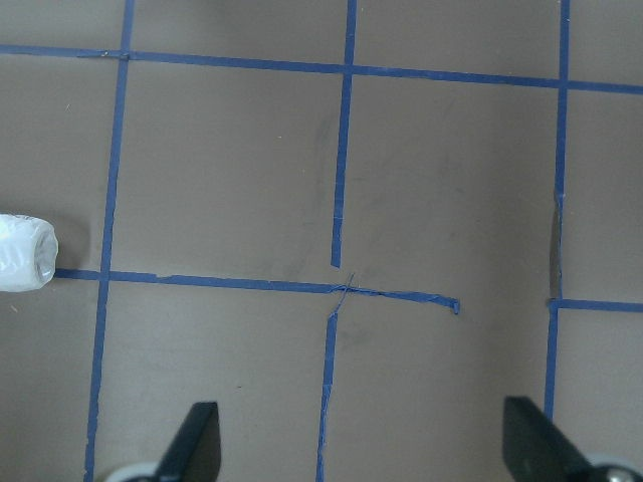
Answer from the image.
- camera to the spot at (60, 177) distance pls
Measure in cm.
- ~49.7 cm
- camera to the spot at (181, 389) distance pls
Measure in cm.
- ~48.9 cm
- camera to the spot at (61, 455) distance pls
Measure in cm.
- ~48.4 cm
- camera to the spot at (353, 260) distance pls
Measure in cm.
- ~49.7 cm
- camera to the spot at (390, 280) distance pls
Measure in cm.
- ~49.7 cm
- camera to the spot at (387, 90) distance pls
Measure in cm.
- ~50.4 cm
